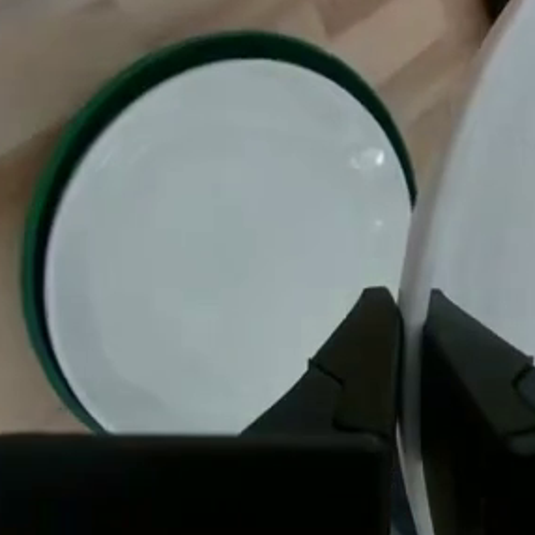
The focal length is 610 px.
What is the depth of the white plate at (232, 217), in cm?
32.6
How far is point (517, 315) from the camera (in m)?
0.126
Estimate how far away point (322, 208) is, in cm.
36.5
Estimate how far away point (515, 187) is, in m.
0.119
